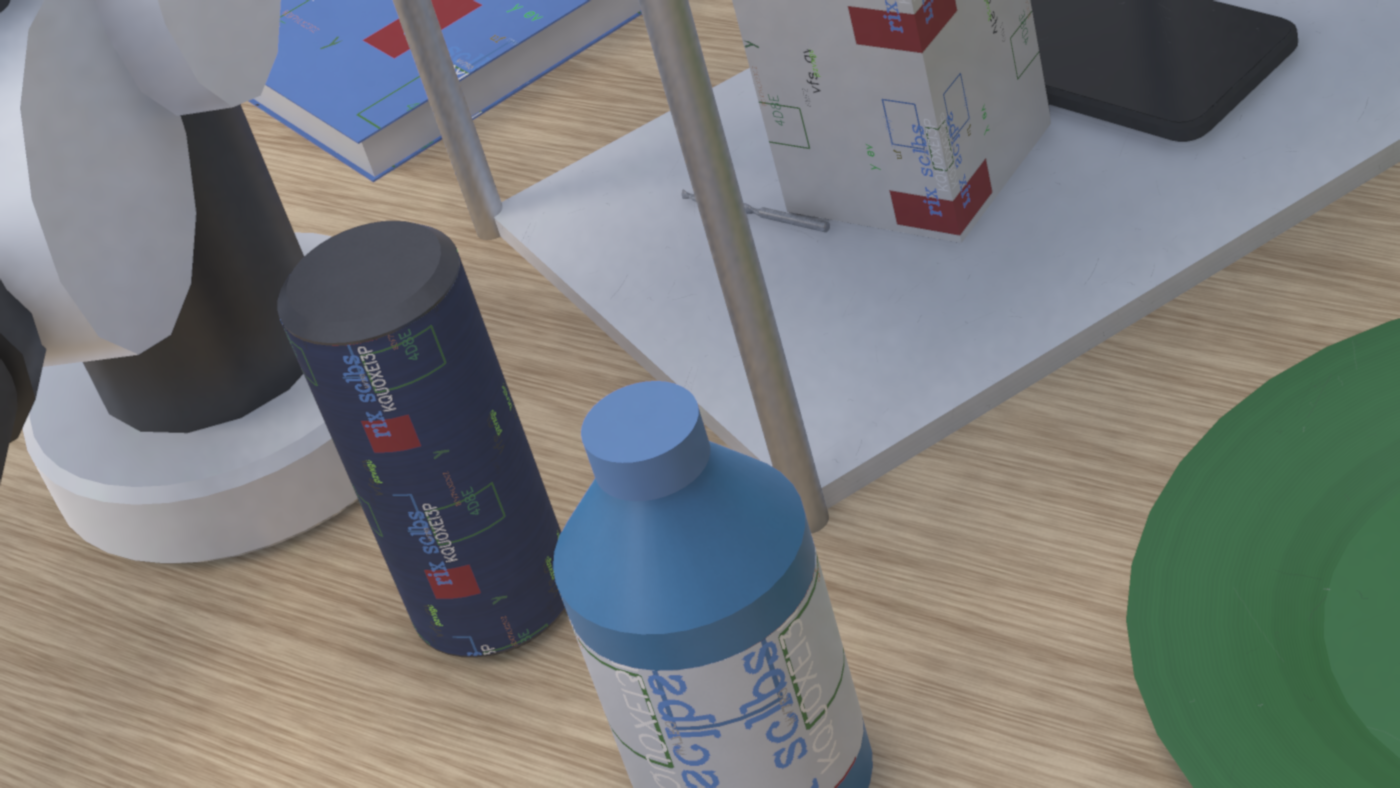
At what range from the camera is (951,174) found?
0.832 m

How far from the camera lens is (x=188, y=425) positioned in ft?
2.700

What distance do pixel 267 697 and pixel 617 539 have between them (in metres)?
0.197

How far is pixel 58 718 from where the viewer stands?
786 mm

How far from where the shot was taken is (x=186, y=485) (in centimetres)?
80.5

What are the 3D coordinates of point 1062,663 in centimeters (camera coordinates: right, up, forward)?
(10.3, -7.6, 70.6)

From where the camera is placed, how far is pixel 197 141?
77.3 centimetres

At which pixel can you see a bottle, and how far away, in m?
(704, 608), 0.616 m

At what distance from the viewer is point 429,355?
2.257 feet

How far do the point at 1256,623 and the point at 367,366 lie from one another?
25.4 cm

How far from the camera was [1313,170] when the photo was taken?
2.738 ft

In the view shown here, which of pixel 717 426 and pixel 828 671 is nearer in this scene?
pixel 828 671

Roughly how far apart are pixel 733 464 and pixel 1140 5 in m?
0.363

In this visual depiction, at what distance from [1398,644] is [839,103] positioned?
26.9cm

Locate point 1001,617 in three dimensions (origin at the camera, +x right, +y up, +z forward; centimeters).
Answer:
(8.8, -6.5, 72.5)

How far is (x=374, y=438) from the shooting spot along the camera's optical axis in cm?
70.2

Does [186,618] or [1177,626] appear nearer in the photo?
[1177,626]

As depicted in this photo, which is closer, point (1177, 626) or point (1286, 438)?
point (1177, 626)
